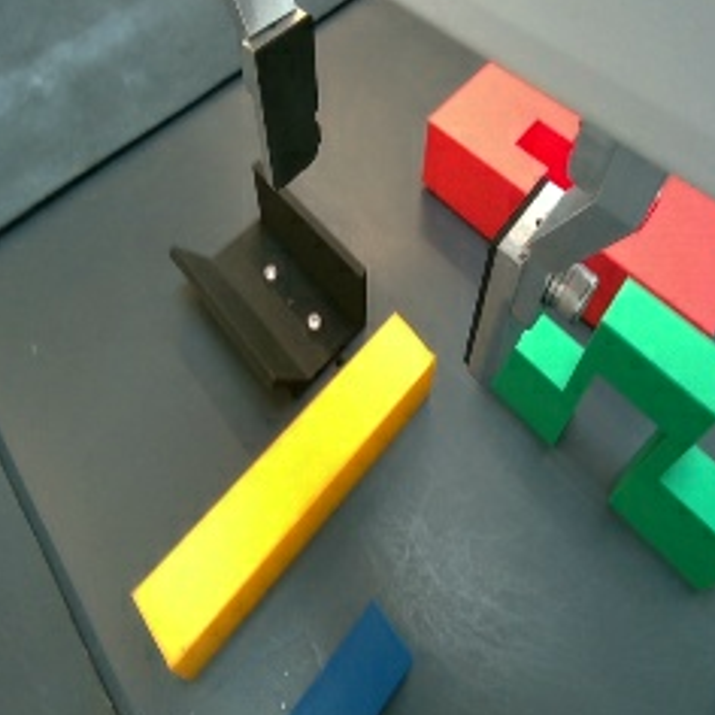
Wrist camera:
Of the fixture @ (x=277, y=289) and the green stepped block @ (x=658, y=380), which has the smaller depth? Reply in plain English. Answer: The green stepped block is in front.
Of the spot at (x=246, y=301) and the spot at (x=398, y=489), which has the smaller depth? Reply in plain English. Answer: The spot at (x=398, y=489) is in front.
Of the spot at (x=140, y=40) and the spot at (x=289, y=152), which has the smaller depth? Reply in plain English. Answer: The spot at (x=289, y=152) is in front.
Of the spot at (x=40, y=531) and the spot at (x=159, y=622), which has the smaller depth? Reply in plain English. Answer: The spot at (x=159, y=622) is in front.
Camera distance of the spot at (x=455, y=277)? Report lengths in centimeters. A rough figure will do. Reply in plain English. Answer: Depth: 38 centimetres.
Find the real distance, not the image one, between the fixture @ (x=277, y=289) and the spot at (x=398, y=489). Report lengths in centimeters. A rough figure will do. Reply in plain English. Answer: 15 centimetres or so.
